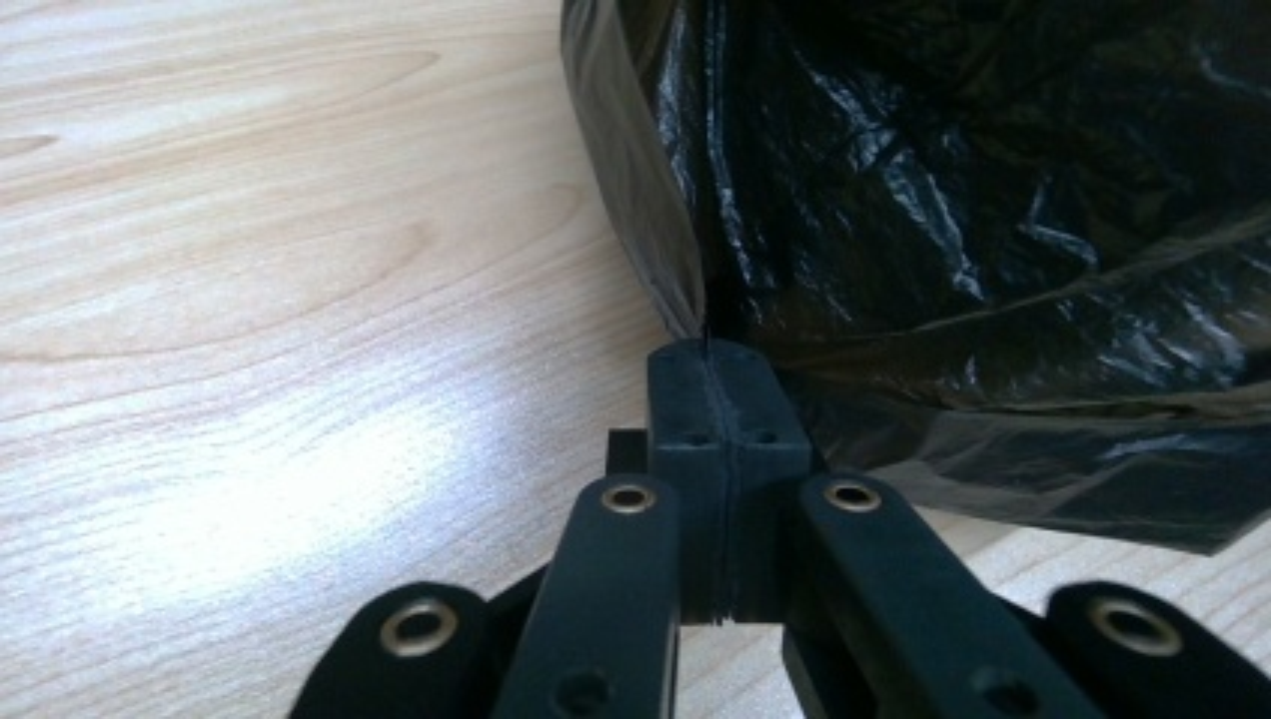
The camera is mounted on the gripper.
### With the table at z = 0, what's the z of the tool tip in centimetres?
The tips are 3.5 cm up.

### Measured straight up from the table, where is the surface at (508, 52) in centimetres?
It's 0.0 cm up.

